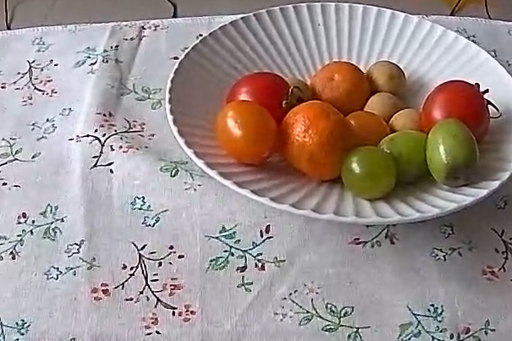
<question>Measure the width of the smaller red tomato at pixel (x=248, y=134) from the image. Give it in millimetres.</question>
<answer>Around 35 mm across.</answer>
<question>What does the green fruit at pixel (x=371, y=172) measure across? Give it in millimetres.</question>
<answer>About 28 mm, judging by the image.</answer>
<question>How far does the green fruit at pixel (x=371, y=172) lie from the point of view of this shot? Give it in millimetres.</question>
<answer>Somewhere near 295 mm.</answer>
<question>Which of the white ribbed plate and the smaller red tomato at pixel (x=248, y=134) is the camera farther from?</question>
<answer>It would be the white ribbed plate.</answer>
